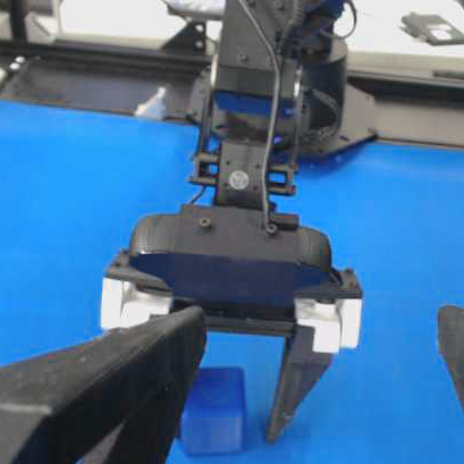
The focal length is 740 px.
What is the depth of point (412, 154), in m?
0.77
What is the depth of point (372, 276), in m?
0.61
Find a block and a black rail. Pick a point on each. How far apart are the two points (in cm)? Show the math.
Block: pixel (212, 410), depth ≈ 42.7 cm
Black rail: pixel (463, 98), depth ≈ 89.0 cm
Difference in the image plane ≈ 37.2 cm
Depth difference = 89.0 - 42.7 = 46.3 cm
Distance = √(difference in the image plane² + depth difference²) = √(37.2² + 46.3²) = 59.4 cm
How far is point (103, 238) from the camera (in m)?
0.61
